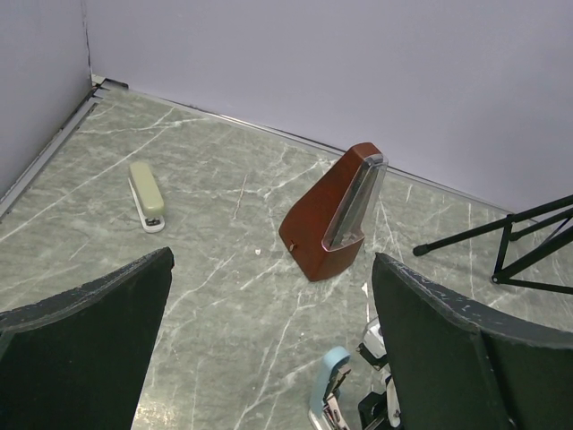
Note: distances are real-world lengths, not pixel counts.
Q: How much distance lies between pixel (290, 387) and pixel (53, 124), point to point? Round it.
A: Around 55 cm.
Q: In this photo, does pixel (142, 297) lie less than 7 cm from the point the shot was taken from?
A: No.
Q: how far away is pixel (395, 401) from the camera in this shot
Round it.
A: Around 27 cm.
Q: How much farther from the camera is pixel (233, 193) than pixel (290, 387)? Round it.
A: Around 16 cm.
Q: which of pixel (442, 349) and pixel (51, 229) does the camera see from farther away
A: Pixel (51, 229).
